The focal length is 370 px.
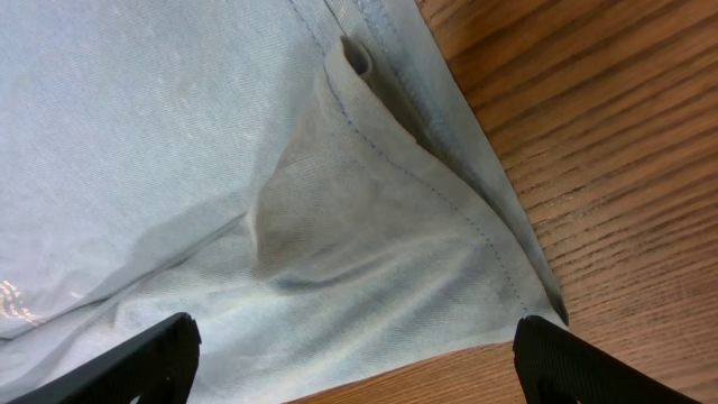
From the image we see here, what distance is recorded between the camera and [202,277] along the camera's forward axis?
0.15m

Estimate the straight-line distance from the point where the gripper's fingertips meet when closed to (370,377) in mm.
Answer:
109

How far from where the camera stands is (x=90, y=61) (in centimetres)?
13.7

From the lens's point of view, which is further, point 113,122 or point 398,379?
point 398,379

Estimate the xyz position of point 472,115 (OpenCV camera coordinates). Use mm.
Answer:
(38, -28, 118)

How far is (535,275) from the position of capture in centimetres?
13.7

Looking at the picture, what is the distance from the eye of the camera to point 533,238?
13.3cm

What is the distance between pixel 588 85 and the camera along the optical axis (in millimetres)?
108

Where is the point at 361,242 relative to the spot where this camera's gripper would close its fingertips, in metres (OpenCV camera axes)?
(0.002, -0.019, 0.043)

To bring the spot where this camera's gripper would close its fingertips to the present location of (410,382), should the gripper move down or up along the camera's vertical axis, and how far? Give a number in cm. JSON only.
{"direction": "down", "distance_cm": 5.7}

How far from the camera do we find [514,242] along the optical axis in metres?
0.13

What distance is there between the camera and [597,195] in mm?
122

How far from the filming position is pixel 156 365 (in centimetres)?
7.6

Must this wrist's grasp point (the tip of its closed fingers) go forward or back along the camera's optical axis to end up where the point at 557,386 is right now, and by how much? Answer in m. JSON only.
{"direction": "back", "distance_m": 0.017}

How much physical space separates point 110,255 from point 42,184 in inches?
1.78

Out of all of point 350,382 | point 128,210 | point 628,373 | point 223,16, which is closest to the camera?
point 628,373

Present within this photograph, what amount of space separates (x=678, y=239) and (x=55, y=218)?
0.879 ft

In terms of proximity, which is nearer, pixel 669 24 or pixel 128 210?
pixel 669 24

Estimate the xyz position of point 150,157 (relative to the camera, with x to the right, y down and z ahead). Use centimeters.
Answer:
(-8.6, -1.8, 15.2)

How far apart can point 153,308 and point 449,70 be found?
0.17 meters

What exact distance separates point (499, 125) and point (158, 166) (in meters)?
0.14

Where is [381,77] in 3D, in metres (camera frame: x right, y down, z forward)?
(0.009, -0.040, 0.118)

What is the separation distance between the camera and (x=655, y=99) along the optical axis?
0.11 m

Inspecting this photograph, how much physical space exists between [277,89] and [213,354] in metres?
0.14

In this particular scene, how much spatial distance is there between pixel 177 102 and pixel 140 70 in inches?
0.68

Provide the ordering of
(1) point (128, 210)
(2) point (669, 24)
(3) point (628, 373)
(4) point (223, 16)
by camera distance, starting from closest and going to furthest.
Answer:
(3) point (628, 373) < (2) point (669, 24) < (4) point (223, 16) < (1) point (128, 210)

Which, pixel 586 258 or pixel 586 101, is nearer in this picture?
pixel 586 101
